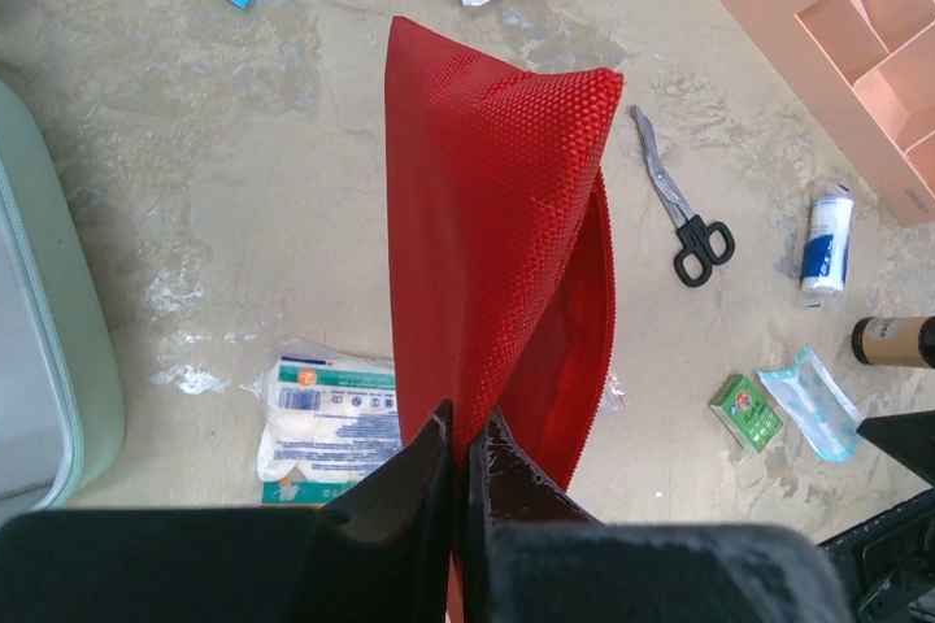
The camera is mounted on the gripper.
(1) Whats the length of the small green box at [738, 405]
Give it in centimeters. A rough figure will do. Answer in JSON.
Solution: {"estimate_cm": 6}
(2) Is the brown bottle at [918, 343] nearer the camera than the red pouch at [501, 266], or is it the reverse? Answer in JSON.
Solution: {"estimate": "red pouch"}
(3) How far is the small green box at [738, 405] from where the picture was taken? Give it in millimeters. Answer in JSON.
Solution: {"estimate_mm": 434}
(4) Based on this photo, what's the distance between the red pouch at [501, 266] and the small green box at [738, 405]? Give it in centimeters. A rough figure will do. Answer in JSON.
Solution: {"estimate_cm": 38}
